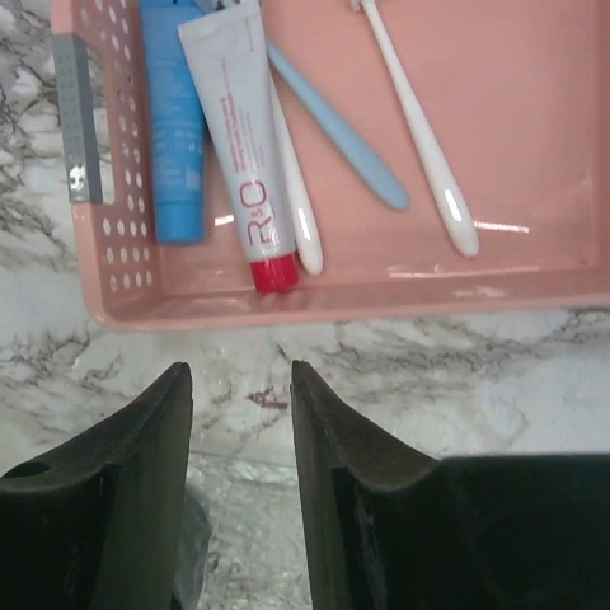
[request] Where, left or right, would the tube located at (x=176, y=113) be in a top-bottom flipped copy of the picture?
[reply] left
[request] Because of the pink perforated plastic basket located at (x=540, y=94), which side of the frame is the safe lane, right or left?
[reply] left
